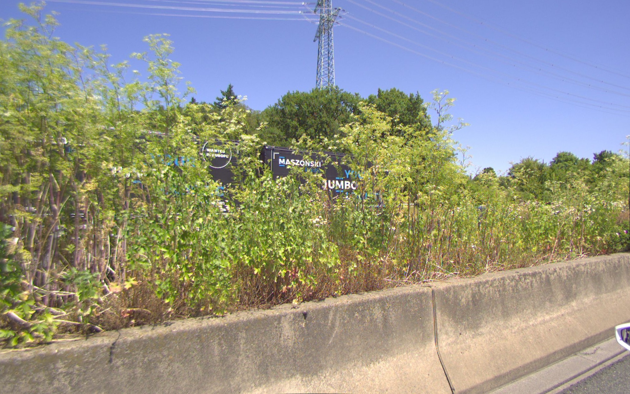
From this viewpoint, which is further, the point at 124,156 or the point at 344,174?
the point at 344,174

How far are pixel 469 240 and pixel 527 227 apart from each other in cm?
126

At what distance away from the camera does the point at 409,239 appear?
11.8ft

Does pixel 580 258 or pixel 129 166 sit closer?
pixel 129 166

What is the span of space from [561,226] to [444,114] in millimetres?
2696

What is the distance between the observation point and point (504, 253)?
382cm

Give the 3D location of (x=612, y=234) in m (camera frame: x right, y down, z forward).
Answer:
(4.29, 0.49, 4.71)

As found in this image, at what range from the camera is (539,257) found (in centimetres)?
432

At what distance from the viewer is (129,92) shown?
2.09 m

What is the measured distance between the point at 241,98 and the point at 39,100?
127 centimetres

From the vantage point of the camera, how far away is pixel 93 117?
97.5 inches

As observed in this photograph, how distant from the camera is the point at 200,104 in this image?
2.38 m

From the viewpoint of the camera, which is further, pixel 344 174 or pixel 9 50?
pixel 344 174

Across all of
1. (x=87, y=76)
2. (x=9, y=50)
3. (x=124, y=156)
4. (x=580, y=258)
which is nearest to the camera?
(x=9, y=50)

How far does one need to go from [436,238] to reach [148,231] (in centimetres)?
310

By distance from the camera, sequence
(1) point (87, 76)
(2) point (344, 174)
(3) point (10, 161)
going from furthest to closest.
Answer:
(2) point (344, 174), (1) point (87, 76), (3) point (10, 161)

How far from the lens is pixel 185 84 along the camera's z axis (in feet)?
6.84

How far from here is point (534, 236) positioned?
4613 millimetres

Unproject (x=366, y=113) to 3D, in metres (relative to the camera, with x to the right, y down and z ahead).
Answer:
(0.41, -0.69, 2.72)

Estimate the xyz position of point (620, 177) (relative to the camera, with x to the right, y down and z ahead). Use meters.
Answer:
(5.71, -0.40, 6.08)

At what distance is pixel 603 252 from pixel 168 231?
5525 millimetres

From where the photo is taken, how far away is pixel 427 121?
3.43m

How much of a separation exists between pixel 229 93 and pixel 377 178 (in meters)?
1.33
